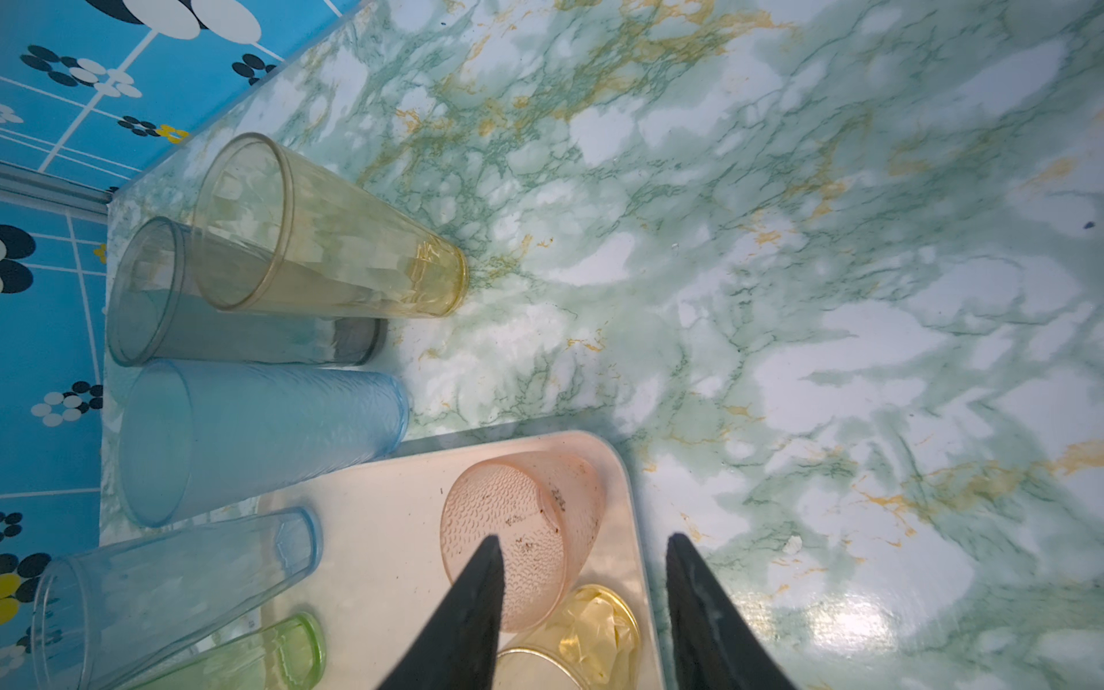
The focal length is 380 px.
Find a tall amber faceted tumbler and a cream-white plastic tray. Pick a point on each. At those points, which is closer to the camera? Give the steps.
Tall amber faceted tumbler: at (305, 245), depth ≈ 18.8 cm
Cream-white plastic tray: at (377, 585), depth ≈ 31.9 cm
Depths: 18.8 < 31.9
Closer: tall amber faceted tumbler
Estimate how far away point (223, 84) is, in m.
0.491
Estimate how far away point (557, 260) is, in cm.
27.7
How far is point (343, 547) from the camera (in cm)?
33.8
